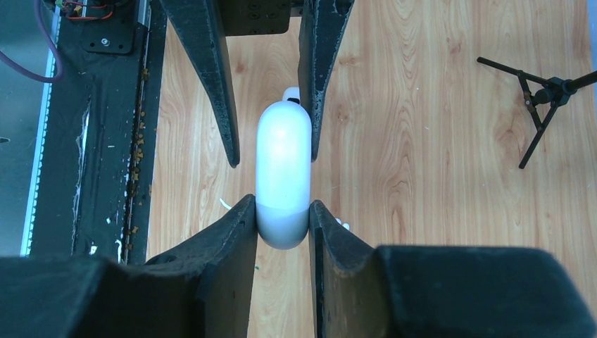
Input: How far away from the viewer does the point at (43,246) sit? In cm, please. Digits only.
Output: 40.6
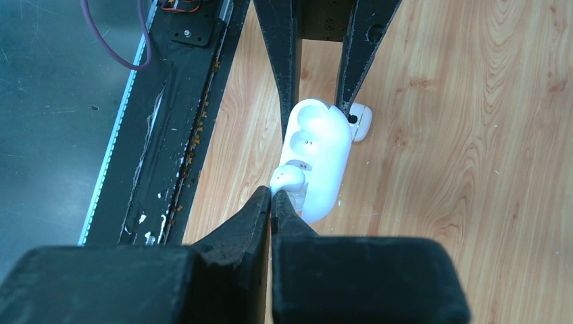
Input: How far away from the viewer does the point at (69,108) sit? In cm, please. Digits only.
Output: 47.7
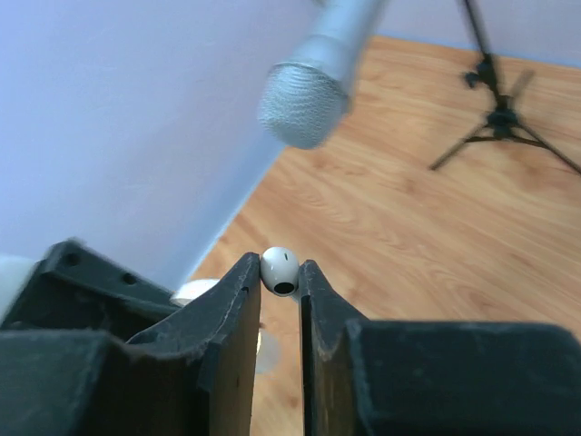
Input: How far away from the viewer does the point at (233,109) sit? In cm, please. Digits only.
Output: 75.2
